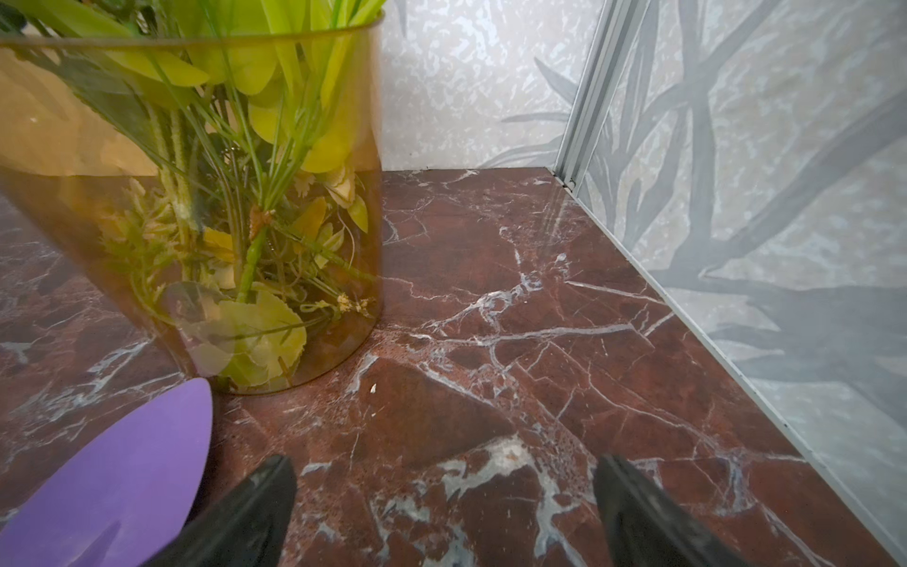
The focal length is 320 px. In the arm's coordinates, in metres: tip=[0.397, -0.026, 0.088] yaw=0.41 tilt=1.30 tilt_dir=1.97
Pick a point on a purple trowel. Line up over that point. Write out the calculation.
Purple trowel: at (108, 511)
Going straight down, the gripper lands at: (435, 540)
Gap right in the picture ≈ -0.151 m
Gap up in the picture ≈ 0.007 m
Picture right, in the arm's axes = (cos(yaw), sin(yaw)) = (cos(0.41), sin(0.41)) = (0.917, 0.399)
Picture up, in the arm's axes = (-sin(yaw), cos(yaw)) = (-0.399, 0.917)
Move = gap right × picture right + gap up × picture up = -0.151 × (0.917, 0.399) + 0.007 × (-0.399, 0.917) = (-0.141, -0.054) m
Goal = tip + move = (0.397, -0.026) + (-0.141, -0.054) = (0.256, -0.080) m
Distance to move = √((-0.141)² + (-0.054)²) = 0.151 m
Lined up before moving (within 0.02 m)? 0.151 ≥ 0.02, so no
